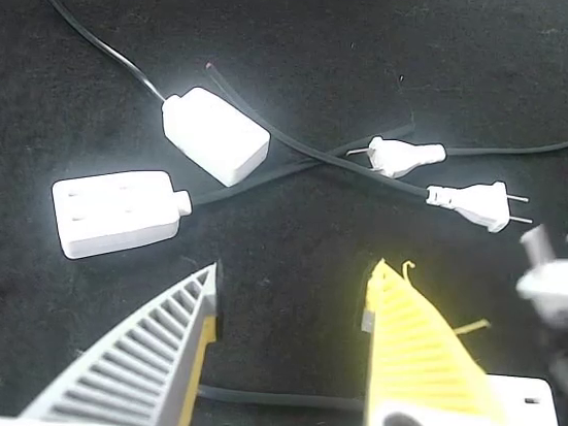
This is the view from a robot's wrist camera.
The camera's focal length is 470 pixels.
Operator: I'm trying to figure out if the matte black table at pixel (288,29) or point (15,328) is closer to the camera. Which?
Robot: Point (15,328)
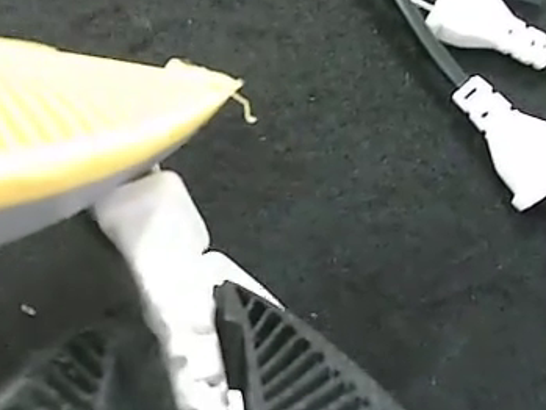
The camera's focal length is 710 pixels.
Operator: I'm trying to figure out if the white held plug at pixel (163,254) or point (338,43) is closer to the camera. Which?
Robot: The white held plug at pixel (163,254)
